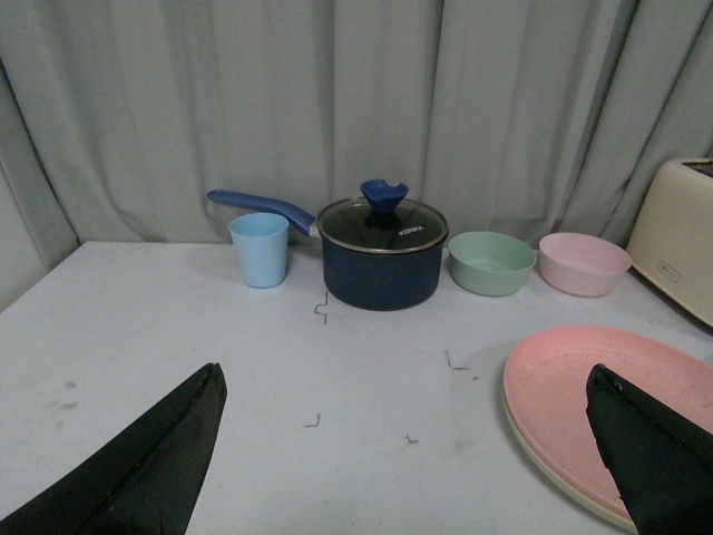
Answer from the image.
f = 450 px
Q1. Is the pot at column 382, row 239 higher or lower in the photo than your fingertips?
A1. The pot at column 382, row 239 is higher in the photo.

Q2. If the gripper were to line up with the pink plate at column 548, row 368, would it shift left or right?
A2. Going by the photo, right.

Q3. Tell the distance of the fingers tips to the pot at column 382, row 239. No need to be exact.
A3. That's about 43 centimetres.

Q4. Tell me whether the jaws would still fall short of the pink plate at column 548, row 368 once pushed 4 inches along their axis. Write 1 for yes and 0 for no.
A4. 1

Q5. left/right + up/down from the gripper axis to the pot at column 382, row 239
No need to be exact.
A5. Move 2 centimetres right and 16 centimetres down.

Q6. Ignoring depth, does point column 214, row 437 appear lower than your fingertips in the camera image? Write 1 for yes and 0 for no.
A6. 1.

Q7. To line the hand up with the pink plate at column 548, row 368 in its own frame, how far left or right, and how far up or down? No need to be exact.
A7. Go 19 centimetres right and 24 centimetres down.

